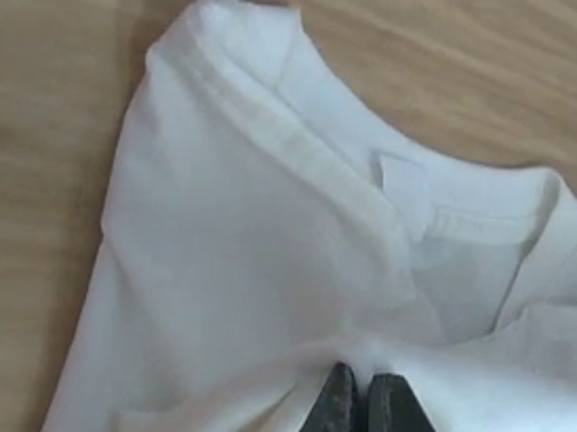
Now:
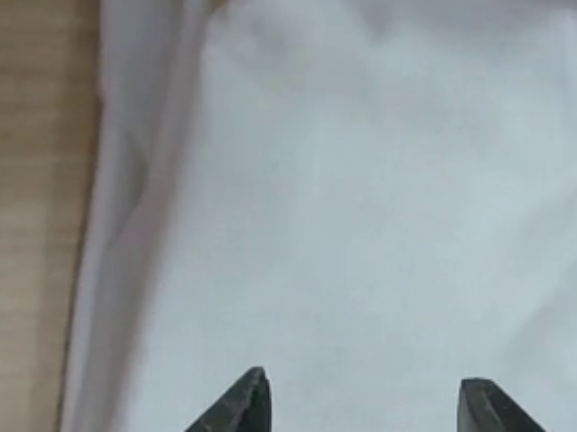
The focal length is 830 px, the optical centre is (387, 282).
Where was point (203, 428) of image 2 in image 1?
on the gripper
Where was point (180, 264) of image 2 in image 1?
out of view
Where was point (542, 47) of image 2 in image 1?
out of view
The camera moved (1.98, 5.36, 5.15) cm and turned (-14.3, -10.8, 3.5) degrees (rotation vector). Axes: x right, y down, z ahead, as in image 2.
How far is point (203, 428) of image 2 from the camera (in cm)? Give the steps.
In image 1: it moves with the camera, so can't triangulate
Depth by eye ≈ 11.2 cm
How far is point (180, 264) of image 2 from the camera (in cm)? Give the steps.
In image 1: out of view, so can't triangulate
Depth by eye ≈ 19.3 cm
